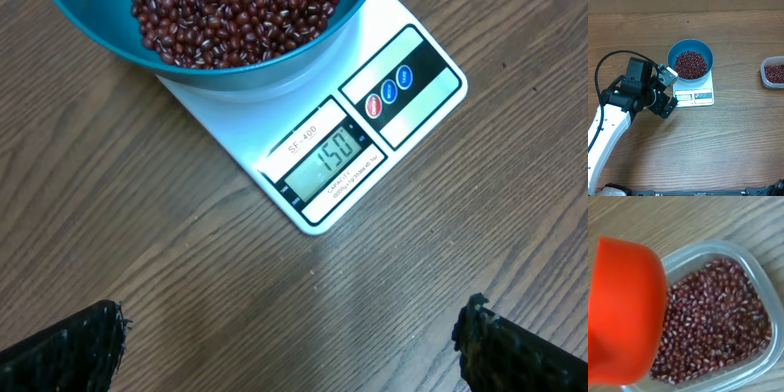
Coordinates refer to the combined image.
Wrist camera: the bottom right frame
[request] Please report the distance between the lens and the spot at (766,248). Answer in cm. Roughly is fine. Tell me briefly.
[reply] The spot at (766,248) sits 35 cm from the camera.
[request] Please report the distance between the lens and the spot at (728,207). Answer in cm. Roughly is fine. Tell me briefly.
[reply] The spot at (728,207) sits 36 cm from the camera.
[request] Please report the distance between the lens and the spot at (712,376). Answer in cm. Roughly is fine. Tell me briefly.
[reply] The spot at (712,376) sits 33 cm from the camera.
